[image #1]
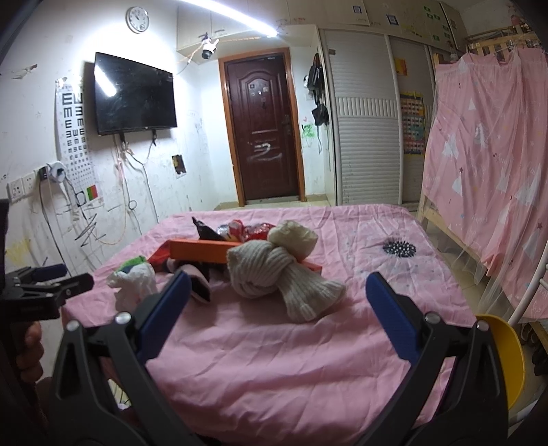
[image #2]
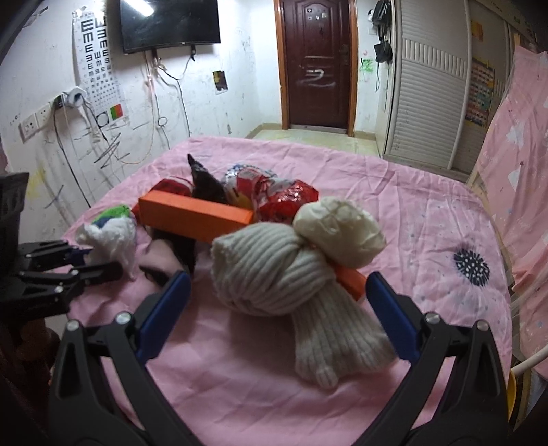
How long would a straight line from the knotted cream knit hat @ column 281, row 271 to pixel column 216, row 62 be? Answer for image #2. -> About 77.4 inches.
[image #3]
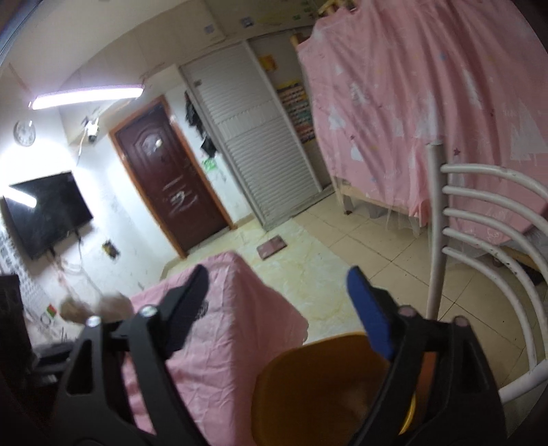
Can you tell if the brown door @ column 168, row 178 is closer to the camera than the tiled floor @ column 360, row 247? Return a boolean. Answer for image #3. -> False
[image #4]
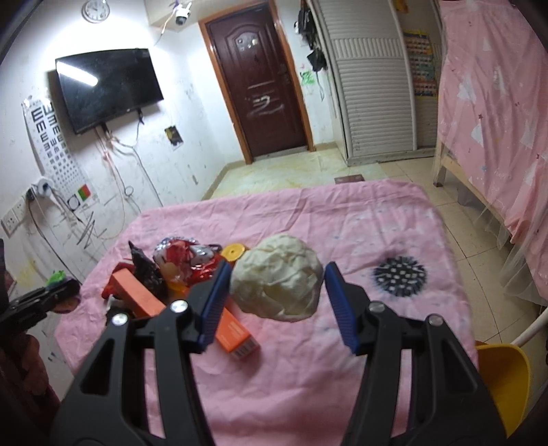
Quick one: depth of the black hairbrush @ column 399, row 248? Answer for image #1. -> About 10.9 inches.
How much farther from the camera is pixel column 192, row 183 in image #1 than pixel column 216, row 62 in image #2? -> 27.7 inches.
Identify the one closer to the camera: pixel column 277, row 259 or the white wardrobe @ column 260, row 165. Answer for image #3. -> Pixel column 277, row 259.
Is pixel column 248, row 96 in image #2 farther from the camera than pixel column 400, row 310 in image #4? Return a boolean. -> True
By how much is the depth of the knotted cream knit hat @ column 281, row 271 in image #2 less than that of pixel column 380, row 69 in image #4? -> 49.2 inches.
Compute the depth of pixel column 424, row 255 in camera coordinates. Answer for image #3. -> About 39.9 inches.
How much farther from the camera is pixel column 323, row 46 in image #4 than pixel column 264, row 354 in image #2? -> 46.9 inches.
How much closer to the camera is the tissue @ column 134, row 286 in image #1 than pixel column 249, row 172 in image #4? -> 89.0 inches.
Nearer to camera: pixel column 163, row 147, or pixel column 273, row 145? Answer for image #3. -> Pixel column 273, row 145.
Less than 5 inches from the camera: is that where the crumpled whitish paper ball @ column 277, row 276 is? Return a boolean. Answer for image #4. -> True
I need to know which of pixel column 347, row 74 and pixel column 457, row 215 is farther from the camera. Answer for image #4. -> Pixel column 347, row 74.
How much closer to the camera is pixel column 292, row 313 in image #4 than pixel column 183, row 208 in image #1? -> 70.8 inches.
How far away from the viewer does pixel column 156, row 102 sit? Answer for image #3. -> About 81.0 inches.
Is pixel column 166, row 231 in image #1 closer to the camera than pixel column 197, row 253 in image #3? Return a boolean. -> True
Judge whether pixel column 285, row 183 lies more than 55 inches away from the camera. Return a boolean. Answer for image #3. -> True
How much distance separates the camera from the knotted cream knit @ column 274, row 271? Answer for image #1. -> About 7.9 inches.
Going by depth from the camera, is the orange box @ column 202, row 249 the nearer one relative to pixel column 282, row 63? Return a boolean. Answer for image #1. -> True
